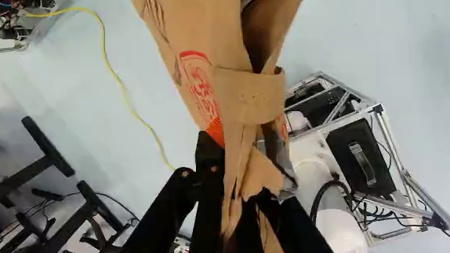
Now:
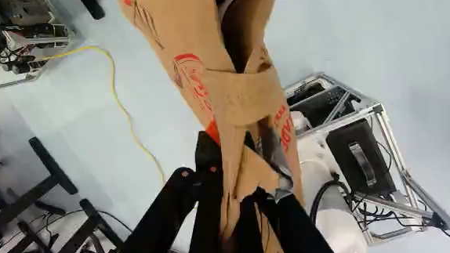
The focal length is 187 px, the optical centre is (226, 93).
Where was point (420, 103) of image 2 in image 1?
[434, 44]
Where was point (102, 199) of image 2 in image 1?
[100, 180]
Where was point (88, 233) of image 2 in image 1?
[87, 218]
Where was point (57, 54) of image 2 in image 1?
[44, 15]
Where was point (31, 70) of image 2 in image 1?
[19, 37]
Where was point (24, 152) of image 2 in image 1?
[18, 133]
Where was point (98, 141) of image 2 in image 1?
[92, 115]
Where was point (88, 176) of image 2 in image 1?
[84, 155]
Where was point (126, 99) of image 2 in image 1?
[119, 66]
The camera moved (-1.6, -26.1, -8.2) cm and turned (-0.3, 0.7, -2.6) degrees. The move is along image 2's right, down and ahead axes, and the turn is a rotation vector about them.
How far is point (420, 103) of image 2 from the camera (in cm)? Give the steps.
Same point in image 1: (434, 44)
Lens distortion: too large to triangulate
Estimated depth ~ 102.7 cm
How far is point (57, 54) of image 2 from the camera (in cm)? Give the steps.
Same point in image 1: (44, 15)
Lens distortion: too large to triangulate
Estimated depth ~ 117.7 cm
